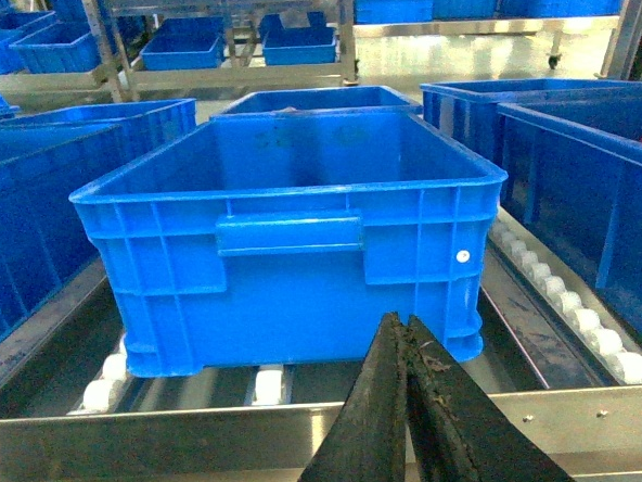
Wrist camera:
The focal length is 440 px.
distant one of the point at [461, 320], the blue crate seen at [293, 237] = point at [461, 320]
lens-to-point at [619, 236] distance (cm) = 42.3
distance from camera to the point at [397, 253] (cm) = 32.5
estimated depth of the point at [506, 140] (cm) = 69.5
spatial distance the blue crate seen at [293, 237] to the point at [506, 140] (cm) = 52.8
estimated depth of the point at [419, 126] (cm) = 57.6
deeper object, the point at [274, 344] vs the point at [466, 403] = point at [274, 344]
